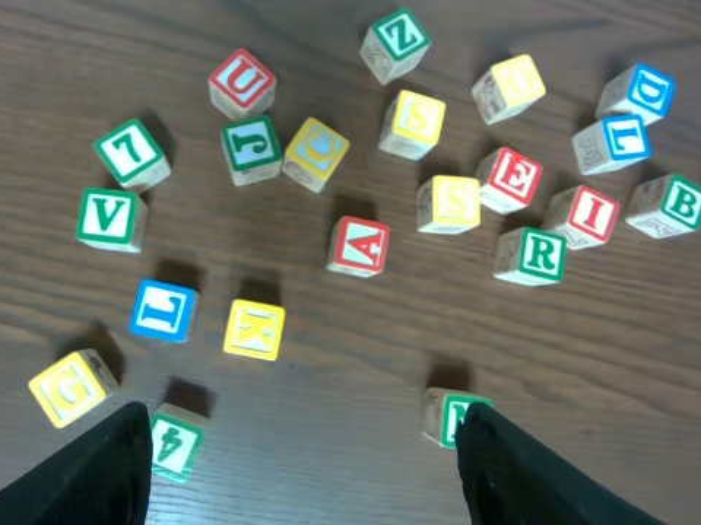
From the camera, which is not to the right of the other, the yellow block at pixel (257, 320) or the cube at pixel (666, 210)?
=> the yellow block
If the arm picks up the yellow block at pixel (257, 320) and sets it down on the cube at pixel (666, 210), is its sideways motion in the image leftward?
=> no
